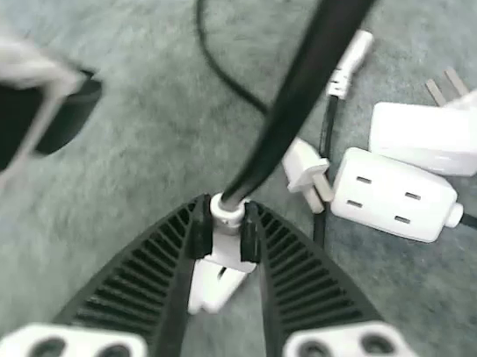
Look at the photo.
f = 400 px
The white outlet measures 3.3 centimeters across.
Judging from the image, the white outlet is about 5.7 centimeters long.
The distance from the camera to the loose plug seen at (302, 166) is 19.3 centimeters.
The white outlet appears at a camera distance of 18.0 centimeters.
